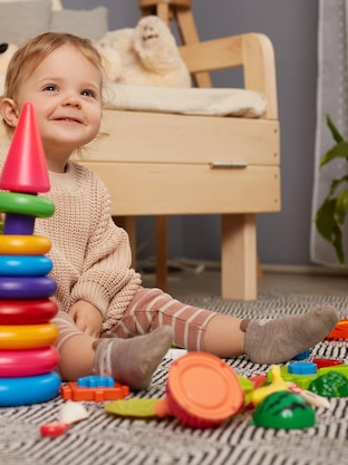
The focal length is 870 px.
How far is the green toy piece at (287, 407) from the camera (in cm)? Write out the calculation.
Endpoints: (252, 414), (315, 415)
Real span ≈ 5.8 cm
Apparent span = sqrt((315 - 252)^2 + (415 - 414)^2) = 63 px
Depth = focal length * real span / apparent span = 870 * 5.8 / 63 = 80.1 cm
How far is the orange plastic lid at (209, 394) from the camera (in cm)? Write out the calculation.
Endpoints: (165, 394), (244, 394)
Real span ≈ 7.3 cm
Apparent span = 244 - 165 = 79 px
Depth = focal length * real span / apparent span = 870 * 7.3 / 79 = 80.4 cm
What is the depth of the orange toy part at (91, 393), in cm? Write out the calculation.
Endpoints: (60, 390), (130, 392)
Real span ≈ 7.4 cm
Apparent span = sqrt((130 - 60)^2 + (392 - 390)^2) = 70 px
Depth = focal length * real span / apparent span = 870 * 7.4 / 70 = 92.0 cm
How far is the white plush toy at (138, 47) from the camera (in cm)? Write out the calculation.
Endpoints: (97, 42), (190, 86)
Real span ≈ 24.5 cm
Apparent span = sqrt((190 - 97)^2 + (86 - 42)^2) = 103 px
Depth = focal length * real span / apparent span = 870 * 24.5 / 103 = 206.9 cm
